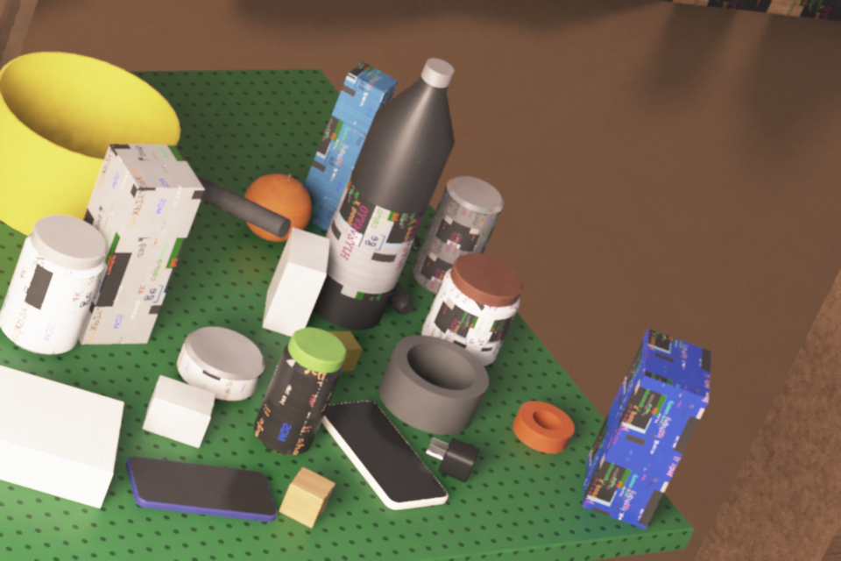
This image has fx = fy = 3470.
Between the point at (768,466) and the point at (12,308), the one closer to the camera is the point at (12,308).
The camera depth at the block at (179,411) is 3.4 m.
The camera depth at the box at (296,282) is 3.6 m.
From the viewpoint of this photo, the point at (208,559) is 3.3 m away.
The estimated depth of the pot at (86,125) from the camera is 3.8 m.
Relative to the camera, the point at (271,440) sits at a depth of 3.4 m.
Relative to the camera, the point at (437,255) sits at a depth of 3.8 m.
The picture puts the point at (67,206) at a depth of 3.6 m.
